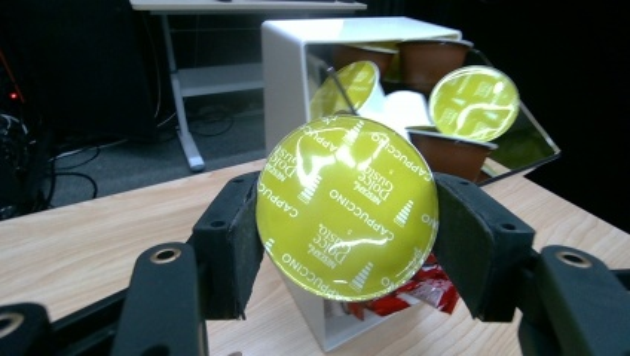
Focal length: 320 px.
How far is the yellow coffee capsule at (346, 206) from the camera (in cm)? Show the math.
Actual span ≈ 5.1 cm
Opposite edges: (346, 116), (346, 300)
Span in pixels = 300 - 116 = 184 px
Distance = focal length * actual span / span in pixels = 320 * 5.1 / 184 = 8.9 cm
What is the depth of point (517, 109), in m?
0.20
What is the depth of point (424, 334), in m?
0.31
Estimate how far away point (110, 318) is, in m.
0.06
